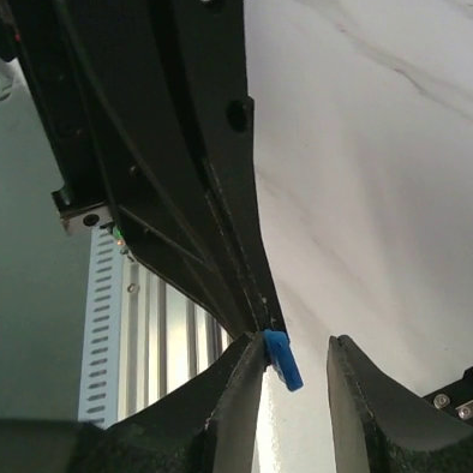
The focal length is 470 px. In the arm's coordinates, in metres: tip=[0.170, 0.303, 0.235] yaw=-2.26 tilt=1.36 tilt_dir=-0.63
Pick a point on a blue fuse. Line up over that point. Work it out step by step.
Blue fuse: pixel (277, 340)
Going straight down, the gripper lands at: (288, 346)
Offset right in the image ~ -0.003 m
Offset up in the image ~ 0.002 m
Image right, in the arm's axes = (cos(yaw), sin(yaw)) = (cos(-2.26), sin(-2.26)) = (-0.636, -0.772)
Image up, in the arm's axes = (-sin(yaw), cos(yaw)) = (0.772, -0.636)
Move = offset right * image right + offset up * image up = -0.003 * (-0.636, -0.772) + 0.002 * (0.772, -0.636) = (0.003, 0.001) m
Target = tip + move = (0.170, 0.303) + (0.003, 0.001) = (0.173, 0.304) m
Distance to move = sqrt(0.003**2 + 0.001**2) = 0.003 m
Lined up before the move (within 0.02 m)? 0.003 < 0.02, so yes
